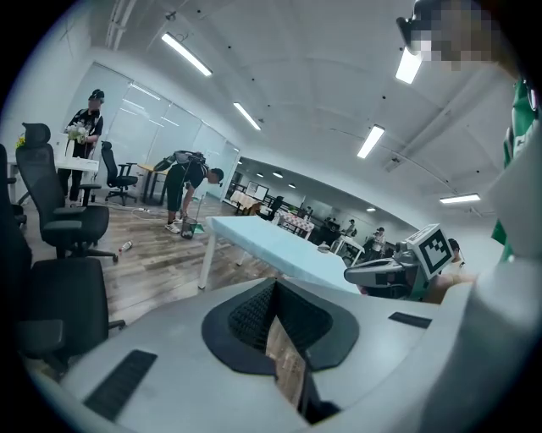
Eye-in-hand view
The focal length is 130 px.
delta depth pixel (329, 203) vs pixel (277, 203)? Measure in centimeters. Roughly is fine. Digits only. 94
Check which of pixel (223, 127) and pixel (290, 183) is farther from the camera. pixel (290, 183)
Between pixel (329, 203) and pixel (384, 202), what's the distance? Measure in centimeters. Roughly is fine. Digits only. 204
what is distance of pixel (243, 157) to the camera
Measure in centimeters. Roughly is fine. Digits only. 489
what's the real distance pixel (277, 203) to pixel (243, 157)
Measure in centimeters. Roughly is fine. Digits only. 260
